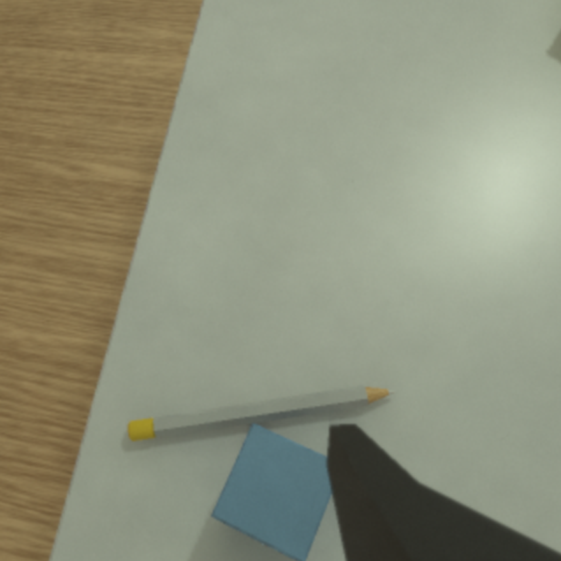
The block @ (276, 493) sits 0.252 m from the camera.
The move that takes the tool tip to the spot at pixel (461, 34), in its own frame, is 0.176 m to the right, 0.059 m up and 0.315 m forward.
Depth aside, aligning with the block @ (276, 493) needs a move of 0.043 m to the right and 0.101 m down.
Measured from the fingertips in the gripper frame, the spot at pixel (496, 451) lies 0.148 m to the right, 0.109 m down and 0.129 m forward.
